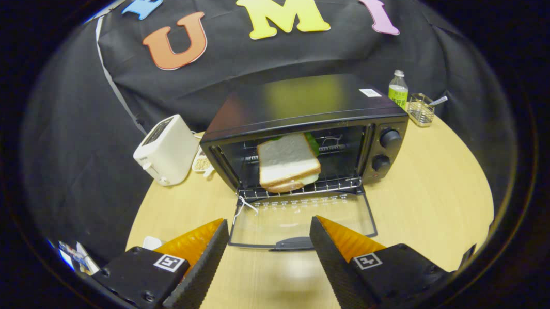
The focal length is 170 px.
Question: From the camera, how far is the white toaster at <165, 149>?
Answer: Approx. 38.8 cm

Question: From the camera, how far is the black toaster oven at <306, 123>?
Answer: Approx. 21.1 cm

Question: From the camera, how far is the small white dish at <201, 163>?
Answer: Approx. 48.1 cm

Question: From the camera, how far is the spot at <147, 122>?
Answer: Approx. 65.9 cm

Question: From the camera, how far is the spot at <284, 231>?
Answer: Approx. 28.6 cm

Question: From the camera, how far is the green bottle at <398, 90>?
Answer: Approx. 34.4 cm

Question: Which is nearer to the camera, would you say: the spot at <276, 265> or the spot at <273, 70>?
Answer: The spot at <276, 265>

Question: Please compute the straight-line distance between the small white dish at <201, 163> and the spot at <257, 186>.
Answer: Approx. 25.1 cm

